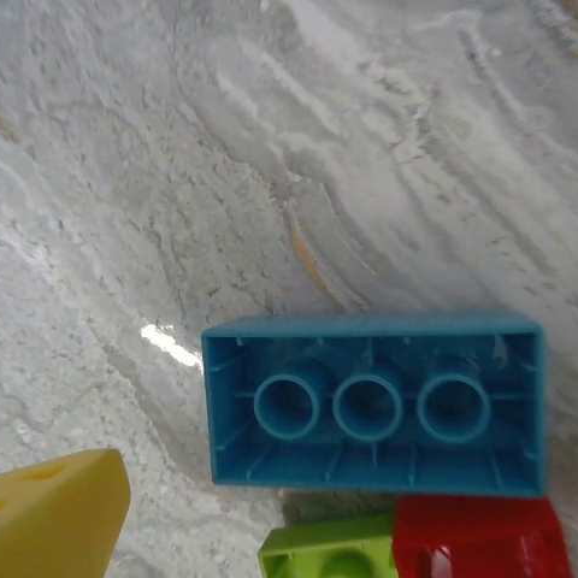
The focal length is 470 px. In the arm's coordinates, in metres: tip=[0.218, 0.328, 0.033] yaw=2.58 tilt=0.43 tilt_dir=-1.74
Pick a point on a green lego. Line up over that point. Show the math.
Green lego: pixel (332, 560)
Spot straight below the gripper: (357, 467)
Error right in the picture ≈ -0.009 m
Error up in the picture ≈ -0.028 m
Picture right, in the arm's axes = (cos(yaw), sin(yaw)) = (cos(2.58), sin(2.58)) = (-0.846, 0.533)
Picture up, in the arm's axes = (-sin(yaw), cos(yaw)) = (-0.533, -0.846)
Move = error right * picture right + error up * picture up = -0.009 * (-0.846, 0.533) + (-0.028) * (-0.533, -0.846) = (0.023, 0.019) m
Goal = tip + move = (0.218, 0.328) + (0.023, 0.019) = (0.241, 0.347) m
Length of the move = sqrt(0.023^2 + 0.019^2) = 0.030 m
Lined up already (within 0.02 m)? 0.030 >= 0.02, so no
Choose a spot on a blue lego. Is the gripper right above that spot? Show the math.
Blue lego: pixel (372, 403)
Spot straight below the gripper: (357, 467)
Error right in the picture ≈ 0.001 m
Error up in the picture ≈ 0.011 m
Picture right, in the arm's axes = (cos(yaw), sin(yaw)) = (cos(2.58), sin(2.58)) = (-0.846, 0.533)
Picture up, in the arm's axes = (-sin(yaw), cos(yaw)) = (-0.533, -0.846)
Move = error right * picture right + error up * picture up = 0.001 * (-0.846, 0.533) + 0.011 * (-0.533, -0.846) = (-0.007, -0.009) m
Goal = tip + move = (0.218, 0.328) + (-0.007, -0.009) = (0.211, 0.319) m
Length of the move = sqrt((-0.007)^2 + (-0.009)^2) = 0.011 m
Lined up (within 0.02 m)? 0.011 < 0.02, so yes
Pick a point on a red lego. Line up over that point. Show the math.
Red lego: pixel (477, 543)
Spot straight below the gripper: (357, 467)
Error right in the picture ≈ 0.022 m
Error up in the picture ≈ -0.013 m
Picture right, in the arm's axes = (cos(yaw), sin(yaw)) = (cos(2.58), sin(2.58)) = (-0.846, 0.533)
Picture up, in the arm's axes = (-sin(yaw), cos(yaw)) = (-0.533, -0.846)
Move = error right * picture right + error up * picture up = 0.022 * (-0.846, 0.533) + (-0.013) * (-0.533, -0.846) = (-0.012, 0.023) m
Goal = tip + move = (0.218, 0.328) + (-0.012, 0.023) = (0.206, 0.351) m
Length of the move = sqrt((-0.012)^2 + 0.023^2) = 0.026 m
Lined up already (within 0.02 m)? 0.026 >= 0.02, so no
